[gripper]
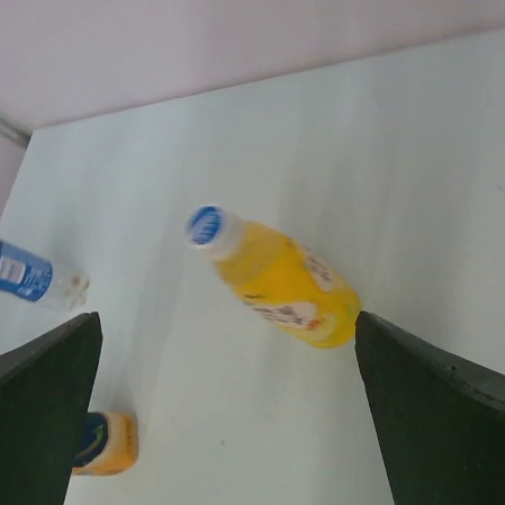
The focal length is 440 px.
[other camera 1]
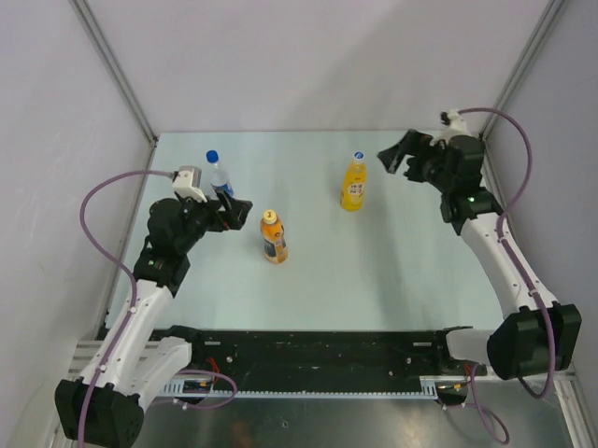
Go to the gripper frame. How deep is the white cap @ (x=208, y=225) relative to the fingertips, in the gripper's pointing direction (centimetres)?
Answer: approximately 10.3cm
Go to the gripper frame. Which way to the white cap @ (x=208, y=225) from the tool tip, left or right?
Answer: left
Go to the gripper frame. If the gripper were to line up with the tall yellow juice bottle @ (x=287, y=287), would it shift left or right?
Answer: right
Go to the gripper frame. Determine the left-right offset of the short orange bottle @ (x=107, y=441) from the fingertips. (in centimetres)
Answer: left 12.7cm
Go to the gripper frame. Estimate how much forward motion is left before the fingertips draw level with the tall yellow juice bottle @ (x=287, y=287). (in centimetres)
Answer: approximately 10.4cm
